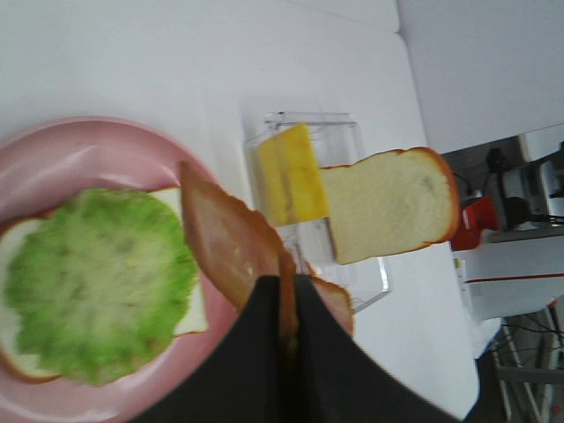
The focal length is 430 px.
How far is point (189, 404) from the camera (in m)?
0.063
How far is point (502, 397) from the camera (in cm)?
288.0
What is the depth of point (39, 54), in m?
0.293
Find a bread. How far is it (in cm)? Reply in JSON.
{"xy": [392, 200], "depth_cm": 42.9}
